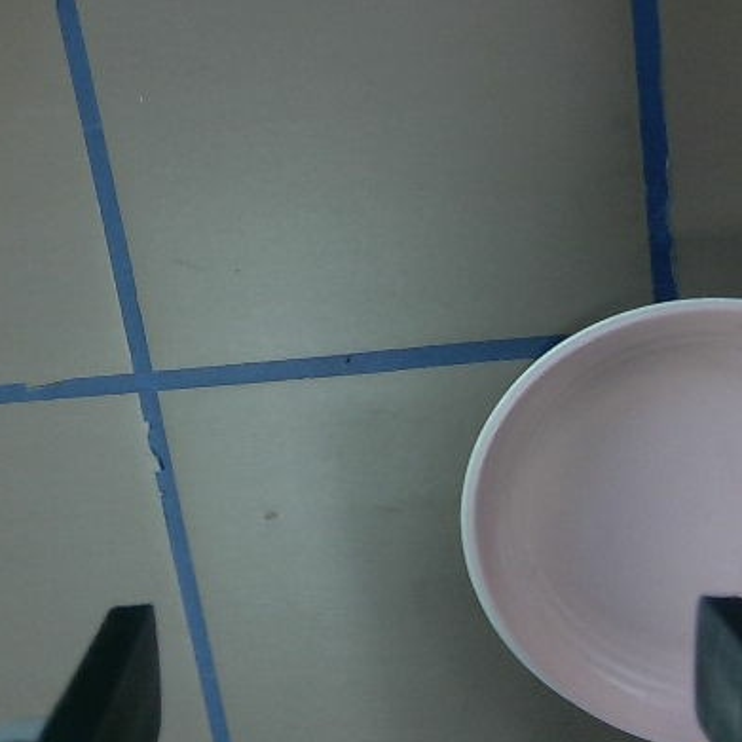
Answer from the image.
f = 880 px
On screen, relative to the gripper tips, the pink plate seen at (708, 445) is higher.
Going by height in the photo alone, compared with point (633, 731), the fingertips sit higher.
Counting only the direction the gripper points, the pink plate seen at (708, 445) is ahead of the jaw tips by 21.4cm.
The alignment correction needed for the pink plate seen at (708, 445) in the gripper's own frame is 13.8cm to the right and 2.6cm down.
